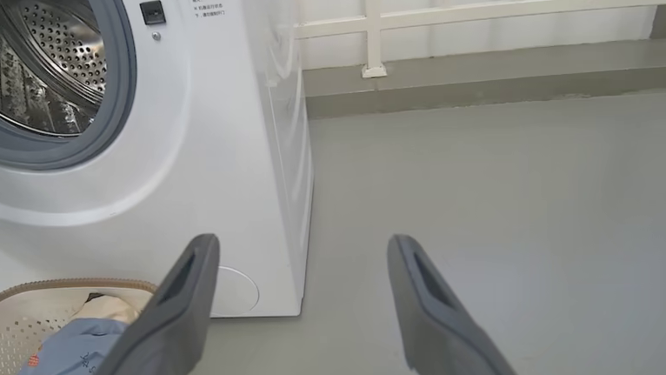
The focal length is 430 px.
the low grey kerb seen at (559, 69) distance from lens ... 114.3 centimetres
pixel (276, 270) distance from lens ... 55.8 centimetres
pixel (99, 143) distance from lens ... 47.8 centimetres
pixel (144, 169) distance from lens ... 49.2 centimetres
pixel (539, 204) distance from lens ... 81.2 centimetres
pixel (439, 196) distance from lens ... 85.6 centimetres
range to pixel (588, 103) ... 111.2 centimetres
